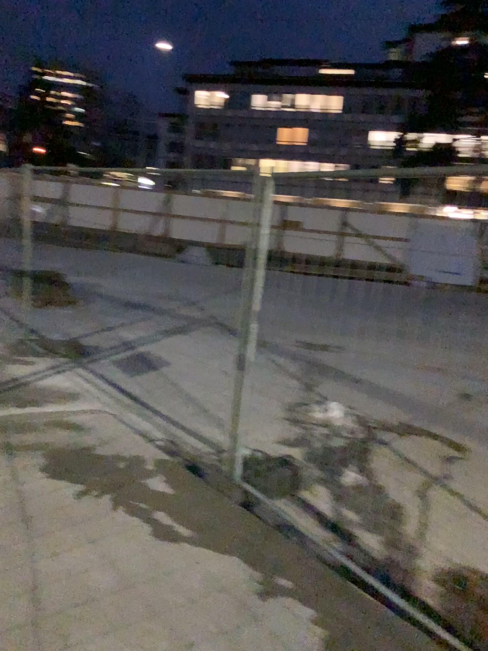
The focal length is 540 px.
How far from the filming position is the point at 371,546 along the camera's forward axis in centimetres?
290

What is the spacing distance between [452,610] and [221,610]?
114 cm

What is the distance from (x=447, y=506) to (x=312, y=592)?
1542 mm

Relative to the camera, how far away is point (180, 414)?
436cm

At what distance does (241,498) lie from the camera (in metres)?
3.08

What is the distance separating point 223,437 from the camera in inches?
159

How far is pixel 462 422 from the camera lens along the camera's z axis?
15.6 ft

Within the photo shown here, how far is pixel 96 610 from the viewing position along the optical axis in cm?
205

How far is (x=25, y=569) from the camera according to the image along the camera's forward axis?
2268 mm

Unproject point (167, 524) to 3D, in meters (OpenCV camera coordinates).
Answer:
(-0.38, 1.04, 2.73)

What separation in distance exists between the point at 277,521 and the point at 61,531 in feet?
3.62

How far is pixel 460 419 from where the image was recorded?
4.80 meters

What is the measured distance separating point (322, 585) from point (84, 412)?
258 cm

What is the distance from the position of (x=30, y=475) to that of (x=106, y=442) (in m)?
0.65

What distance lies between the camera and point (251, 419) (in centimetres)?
448

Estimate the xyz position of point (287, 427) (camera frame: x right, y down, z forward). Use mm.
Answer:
(359, 885, 4391)

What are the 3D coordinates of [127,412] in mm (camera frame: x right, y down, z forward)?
(-945, 762, 4398)
